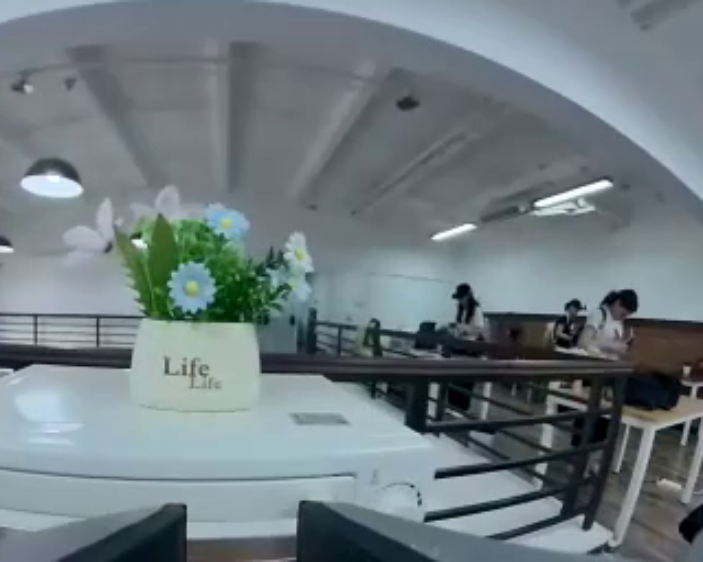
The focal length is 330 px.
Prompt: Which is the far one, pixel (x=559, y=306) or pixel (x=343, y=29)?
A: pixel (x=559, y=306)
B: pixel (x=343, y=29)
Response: A: pixel (x=559, y=306)

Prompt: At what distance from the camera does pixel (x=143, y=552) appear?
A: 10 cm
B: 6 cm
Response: B: 6 cm

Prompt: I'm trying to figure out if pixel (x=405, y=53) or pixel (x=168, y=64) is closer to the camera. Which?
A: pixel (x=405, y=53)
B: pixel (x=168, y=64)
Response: A: pixel (x=405, y=53)

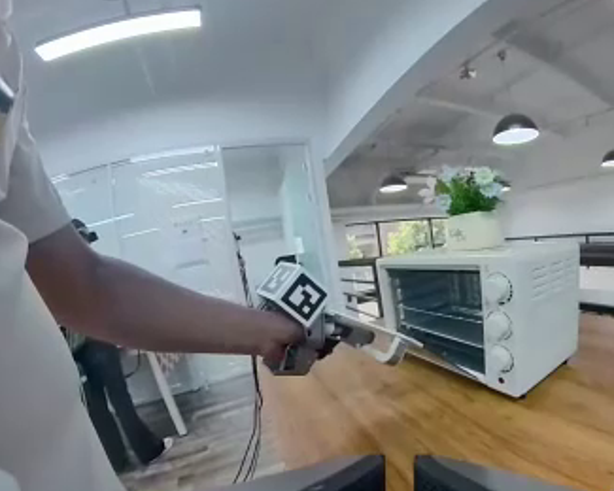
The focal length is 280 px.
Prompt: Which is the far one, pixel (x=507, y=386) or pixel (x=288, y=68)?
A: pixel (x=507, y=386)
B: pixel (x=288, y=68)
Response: B: pixel (x=288, y=68)

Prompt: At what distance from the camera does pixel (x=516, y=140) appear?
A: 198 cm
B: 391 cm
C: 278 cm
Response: C: 278 cm

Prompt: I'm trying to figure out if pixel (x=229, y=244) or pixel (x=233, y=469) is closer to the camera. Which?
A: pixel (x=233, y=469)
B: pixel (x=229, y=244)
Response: A: pixel (x=233, y=469)

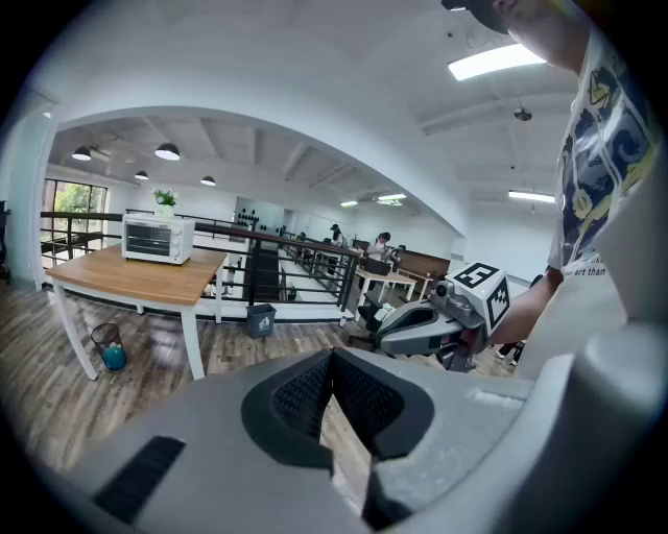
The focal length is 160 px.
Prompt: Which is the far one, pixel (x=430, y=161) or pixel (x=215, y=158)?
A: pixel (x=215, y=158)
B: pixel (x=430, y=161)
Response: A: pixel (x=215, y=158)

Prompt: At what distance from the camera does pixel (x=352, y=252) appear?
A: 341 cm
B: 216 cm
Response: B: 216 cm

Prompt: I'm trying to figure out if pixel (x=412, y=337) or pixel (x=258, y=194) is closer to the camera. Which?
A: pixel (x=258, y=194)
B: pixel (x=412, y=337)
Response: B: pixel (x=412, y=337)

